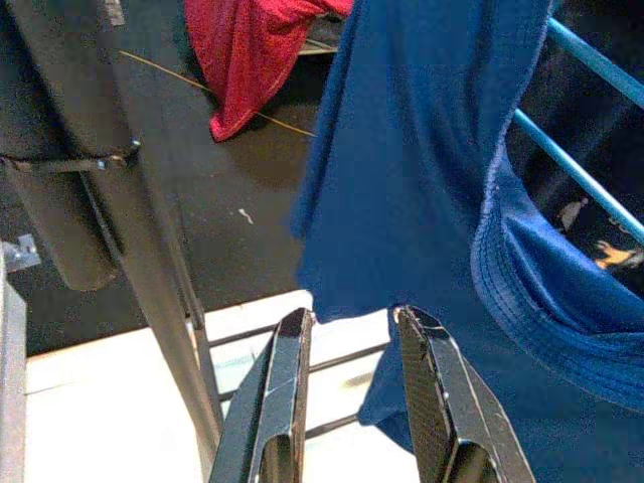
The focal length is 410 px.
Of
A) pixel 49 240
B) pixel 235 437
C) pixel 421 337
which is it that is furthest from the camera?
pixel 49 240

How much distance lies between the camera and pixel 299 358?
0.284 feet

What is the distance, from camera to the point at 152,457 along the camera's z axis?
30.54 inches

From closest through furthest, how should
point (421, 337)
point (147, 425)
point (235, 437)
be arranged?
1. point (235, 437)
2. point (421, 337)
3. point (147, 425)

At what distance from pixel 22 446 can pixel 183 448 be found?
0.881ft

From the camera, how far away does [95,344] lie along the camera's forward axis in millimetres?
887

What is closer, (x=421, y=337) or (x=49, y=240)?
(x=421, y=337)

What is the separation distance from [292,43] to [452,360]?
4.023ft

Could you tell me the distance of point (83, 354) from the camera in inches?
34.33

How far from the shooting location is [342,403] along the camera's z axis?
86.3cm

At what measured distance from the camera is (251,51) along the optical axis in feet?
3.85

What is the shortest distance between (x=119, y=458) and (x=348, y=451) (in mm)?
440

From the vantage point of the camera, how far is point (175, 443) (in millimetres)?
794

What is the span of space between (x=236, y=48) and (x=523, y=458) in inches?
50.82

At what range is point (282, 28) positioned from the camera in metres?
1.12

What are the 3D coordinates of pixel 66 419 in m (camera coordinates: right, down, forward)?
(-0.508, 0.352, 0.799)

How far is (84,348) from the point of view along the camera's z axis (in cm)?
88.1

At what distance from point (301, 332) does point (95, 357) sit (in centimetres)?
94.5

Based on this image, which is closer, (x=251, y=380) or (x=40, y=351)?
(x=251, y=380)

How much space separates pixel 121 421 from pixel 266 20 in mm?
1039

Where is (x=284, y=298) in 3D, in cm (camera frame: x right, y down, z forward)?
(-9.8, 14.2, 99.9)

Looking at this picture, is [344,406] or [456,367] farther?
[344,406]

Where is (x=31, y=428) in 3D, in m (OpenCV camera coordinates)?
(-0.565, 0.363, 0.784)
